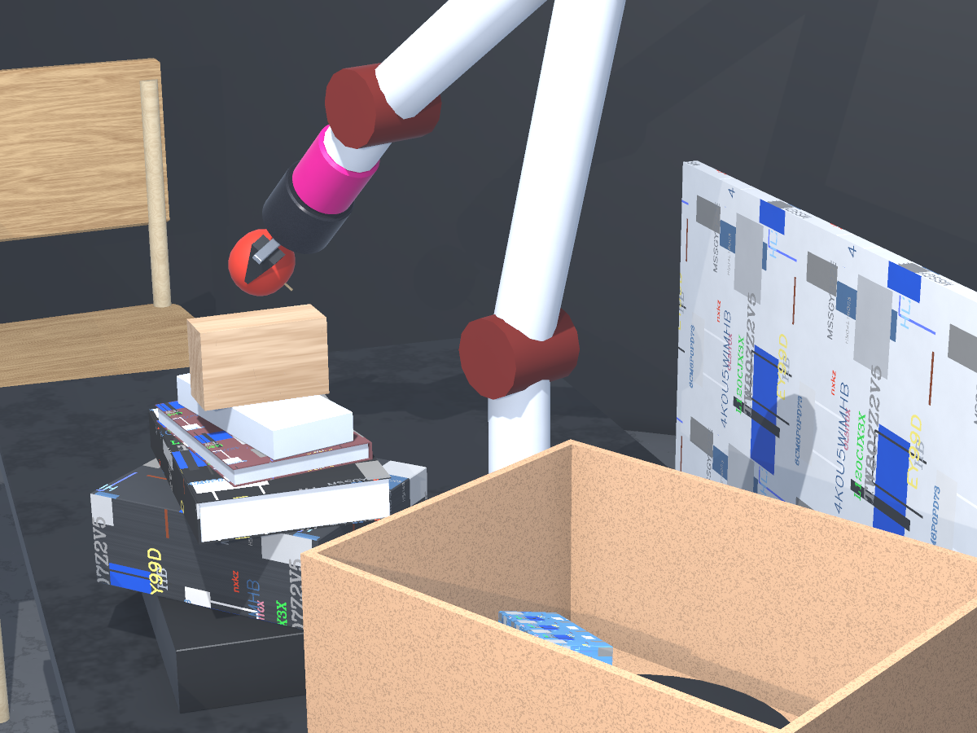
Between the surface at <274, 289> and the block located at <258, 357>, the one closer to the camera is the block located at <258, 357>.
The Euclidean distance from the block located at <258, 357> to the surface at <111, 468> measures 0.5 m.
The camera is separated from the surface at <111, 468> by 2.0 m.
